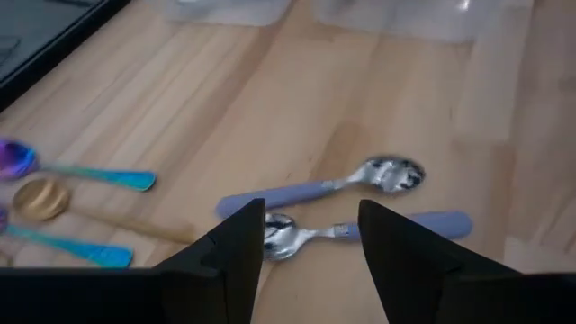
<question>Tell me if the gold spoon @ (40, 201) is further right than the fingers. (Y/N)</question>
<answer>N</answer>
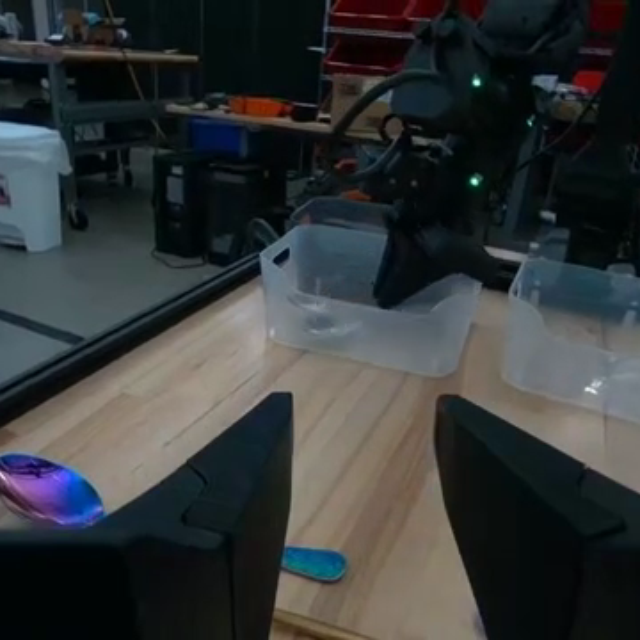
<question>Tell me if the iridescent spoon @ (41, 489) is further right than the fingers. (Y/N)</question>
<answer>N</answer>
